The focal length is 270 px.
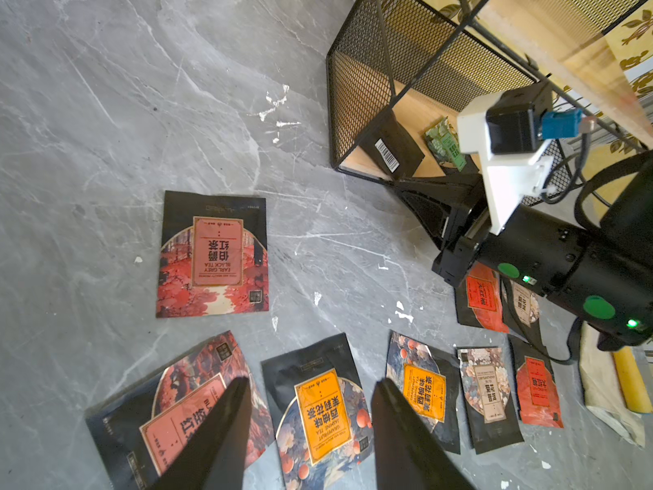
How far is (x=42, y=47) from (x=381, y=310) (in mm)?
340

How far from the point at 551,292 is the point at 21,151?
37.7 cm

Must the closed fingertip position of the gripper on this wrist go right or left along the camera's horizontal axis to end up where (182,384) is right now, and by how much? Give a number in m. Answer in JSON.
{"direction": "left", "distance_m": 0.087}

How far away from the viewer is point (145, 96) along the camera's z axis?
212 mm

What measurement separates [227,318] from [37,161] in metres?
0.159

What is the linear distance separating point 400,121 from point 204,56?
241mm

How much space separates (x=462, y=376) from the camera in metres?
0.299

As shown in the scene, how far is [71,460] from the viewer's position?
140 millimetres

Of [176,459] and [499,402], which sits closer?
[176,459]

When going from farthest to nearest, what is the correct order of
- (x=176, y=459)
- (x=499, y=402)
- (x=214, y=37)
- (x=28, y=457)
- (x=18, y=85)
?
(x=499, y=402) → (x=214, y=37) → (x=18, y=85) → (x=28, y=457) → (x=176, y=459)

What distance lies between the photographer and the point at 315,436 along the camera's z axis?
20.7cm

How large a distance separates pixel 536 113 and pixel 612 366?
19.87 inches

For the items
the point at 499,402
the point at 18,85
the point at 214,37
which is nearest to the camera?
the point at 18,85

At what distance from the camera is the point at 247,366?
197mm

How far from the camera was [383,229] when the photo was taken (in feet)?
1.007

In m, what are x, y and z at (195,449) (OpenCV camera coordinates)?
(-0.031, 0.044, 0.062)

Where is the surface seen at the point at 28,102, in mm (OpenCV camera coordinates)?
(-204, -91, 170)

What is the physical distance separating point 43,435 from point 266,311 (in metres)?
0.137

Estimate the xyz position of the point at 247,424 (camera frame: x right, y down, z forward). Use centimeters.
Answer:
(-2.7, 5.8, 9.4)

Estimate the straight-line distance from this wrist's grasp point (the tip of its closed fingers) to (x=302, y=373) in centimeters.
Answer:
12.8

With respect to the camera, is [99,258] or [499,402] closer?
[99,258]

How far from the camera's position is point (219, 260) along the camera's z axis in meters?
0.206

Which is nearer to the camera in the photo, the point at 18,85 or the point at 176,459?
the point at 176,459

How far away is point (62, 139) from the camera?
0.572ft

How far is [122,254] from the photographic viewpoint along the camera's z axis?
0.176 meters

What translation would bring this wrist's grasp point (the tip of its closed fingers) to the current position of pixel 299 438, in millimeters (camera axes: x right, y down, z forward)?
(-14, 83, 105)

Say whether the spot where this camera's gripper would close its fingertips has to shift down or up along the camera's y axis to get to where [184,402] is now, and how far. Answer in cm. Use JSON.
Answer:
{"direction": "down", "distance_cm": 4.6}
